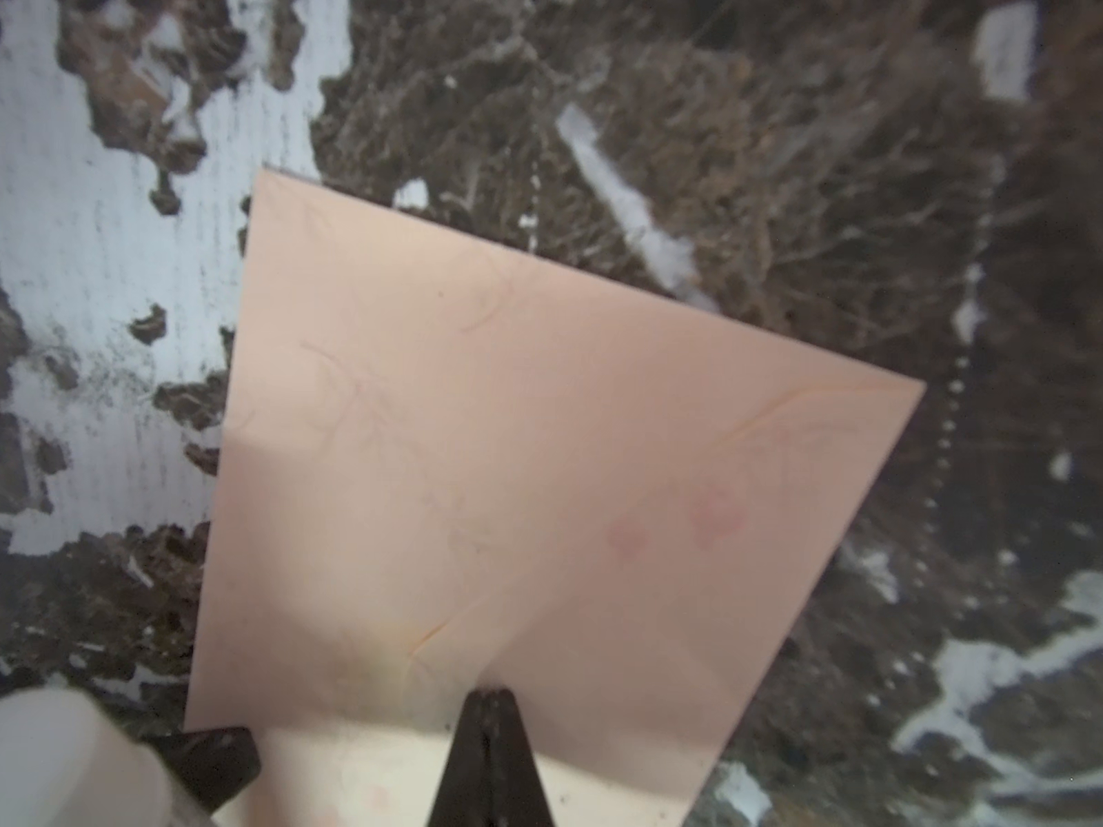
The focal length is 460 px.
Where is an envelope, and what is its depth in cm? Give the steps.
Location: (543, 484)
Edge pixels: (217, 483), (769, 662)
Apparent span = √((769 − 217)² + (662 − 483)²) = 580 px
Actual span ≈ 11.3 cm
Depth = focal length × actual span / apparent span = 460 × 11.3 / 580 = 9.0 cm
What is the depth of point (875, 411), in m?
0.073
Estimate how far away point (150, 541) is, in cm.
10.5
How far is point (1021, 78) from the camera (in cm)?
6.2
